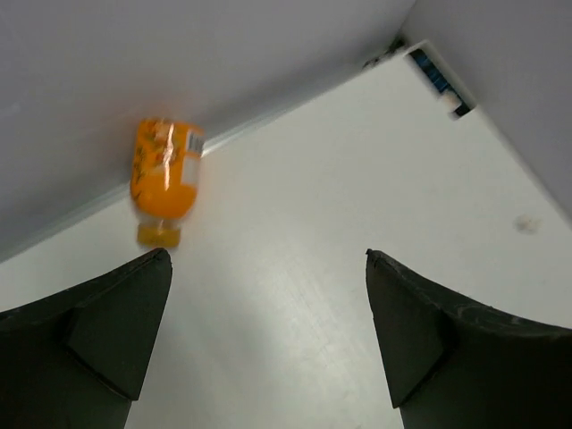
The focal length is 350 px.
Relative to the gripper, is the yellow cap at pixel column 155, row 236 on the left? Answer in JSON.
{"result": true}
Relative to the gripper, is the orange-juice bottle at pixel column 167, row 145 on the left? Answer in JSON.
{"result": true}
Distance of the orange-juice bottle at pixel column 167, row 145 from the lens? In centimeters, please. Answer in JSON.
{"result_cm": 31.8}
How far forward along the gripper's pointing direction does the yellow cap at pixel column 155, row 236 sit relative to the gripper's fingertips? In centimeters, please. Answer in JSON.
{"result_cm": 11.3}
